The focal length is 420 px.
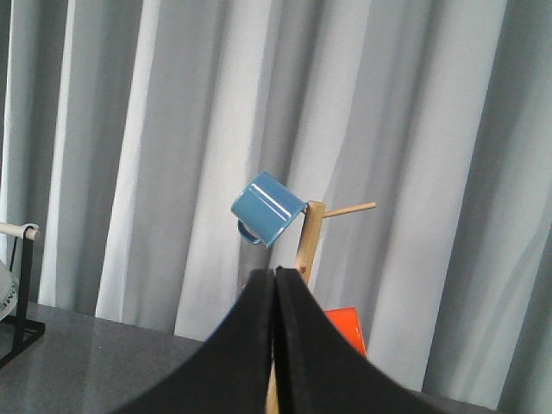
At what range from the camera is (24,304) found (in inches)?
22.71

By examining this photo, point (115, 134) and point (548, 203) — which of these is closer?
point (548, 203)

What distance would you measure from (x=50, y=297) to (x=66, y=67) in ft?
1.234

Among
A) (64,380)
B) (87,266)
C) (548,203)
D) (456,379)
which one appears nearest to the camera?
(64,380)

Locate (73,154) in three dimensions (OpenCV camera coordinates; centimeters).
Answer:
(-30.9, -6.5, 66.3)

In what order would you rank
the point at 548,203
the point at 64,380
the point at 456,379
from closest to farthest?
1. the point at 64,380
2. the point at 548,203
3. the point at 456,379

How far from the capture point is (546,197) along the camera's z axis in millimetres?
595

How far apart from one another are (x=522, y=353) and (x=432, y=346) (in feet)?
0.453

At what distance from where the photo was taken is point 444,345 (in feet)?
2.218

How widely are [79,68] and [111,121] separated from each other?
0.287ft

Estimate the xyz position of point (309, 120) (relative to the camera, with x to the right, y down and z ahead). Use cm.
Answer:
(5.4, -11.4, 63.4)

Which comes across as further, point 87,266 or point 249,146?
point 87,266

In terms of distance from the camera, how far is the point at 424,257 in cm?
63.1

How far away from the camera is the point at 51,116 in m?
0.669

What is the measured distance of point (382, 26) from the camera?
604mm

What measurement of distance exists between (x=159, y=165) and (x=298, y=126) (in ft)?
0.744

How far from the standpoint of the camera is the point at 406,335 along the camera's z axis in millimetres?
659

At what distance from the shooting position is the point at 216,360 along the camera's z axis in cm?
7.2

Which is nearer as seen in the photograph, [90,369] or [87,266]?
[90,369]

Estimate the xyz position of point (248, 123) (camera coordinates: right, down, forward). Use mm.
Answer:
(-36, -107, 622)

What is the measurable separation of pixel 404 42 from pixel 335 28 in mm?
107

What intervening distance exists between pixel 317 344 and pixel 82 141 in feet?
2.221

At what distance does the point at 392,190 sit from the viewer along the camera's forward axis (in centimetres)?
65.6
